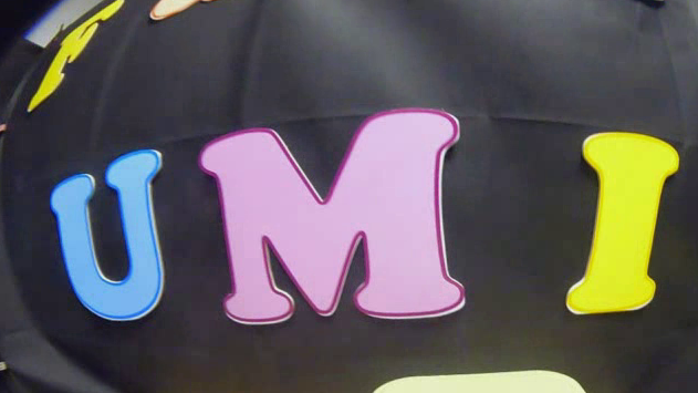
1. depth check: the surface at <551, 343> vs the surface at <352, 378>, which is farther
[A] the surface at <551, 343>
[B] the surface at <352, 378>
[B] the surface at <352, 378>
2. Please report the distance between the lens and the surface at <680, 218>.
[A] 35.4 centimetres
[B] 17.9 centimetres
[A] 35.4 centimetres
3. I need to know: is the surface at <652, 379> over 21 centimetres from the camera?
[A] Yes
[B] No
[A] Yes
